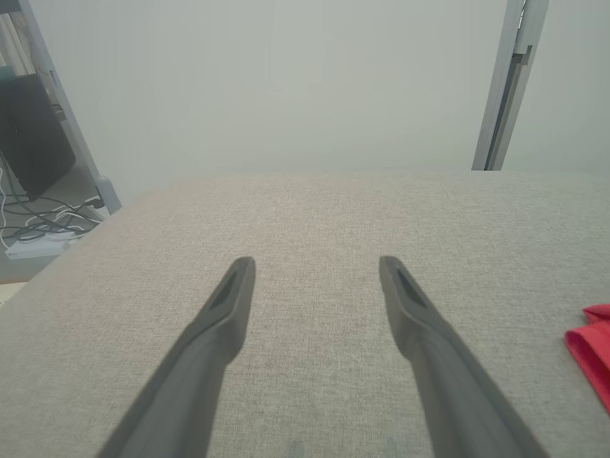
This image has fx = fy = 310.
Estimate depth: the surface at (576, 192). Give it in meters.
about 0.335 meters

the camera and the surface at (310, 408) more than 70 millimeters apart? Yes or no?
yes

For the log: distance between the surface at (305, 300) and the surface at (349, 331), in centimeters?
about 4.3 centimeters

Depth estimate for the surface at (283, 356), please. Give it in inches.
about 8.0 inches

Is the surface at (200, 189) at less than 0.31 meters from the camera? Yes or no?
no

